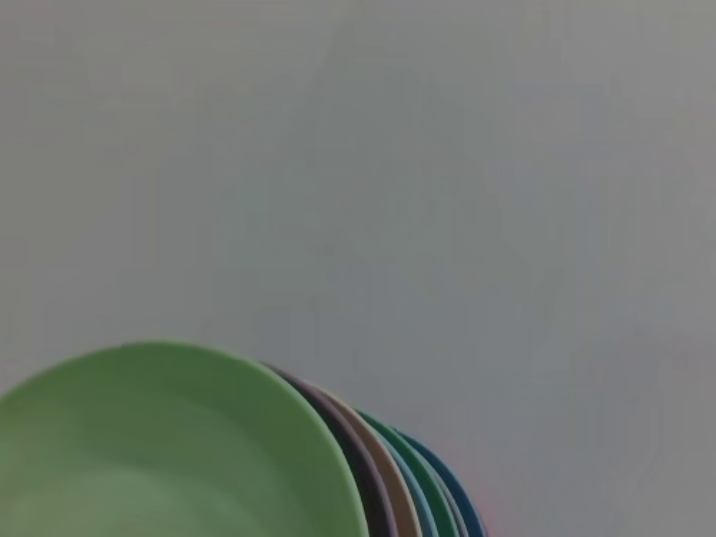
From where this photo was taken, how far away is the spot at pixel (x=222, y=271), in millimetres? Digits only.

600

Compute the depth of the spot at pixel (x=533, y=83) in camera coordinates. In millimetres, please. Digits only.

568

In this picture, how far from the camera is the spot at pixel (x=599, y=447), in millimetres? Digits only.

500

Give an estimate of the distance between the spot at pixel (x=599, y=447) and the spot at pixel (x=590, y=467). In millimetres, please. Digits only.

12

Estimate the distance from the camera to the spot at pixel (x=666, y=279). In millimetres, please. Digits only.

512

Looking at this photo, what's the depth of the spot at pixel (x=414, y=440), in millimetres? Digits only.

524

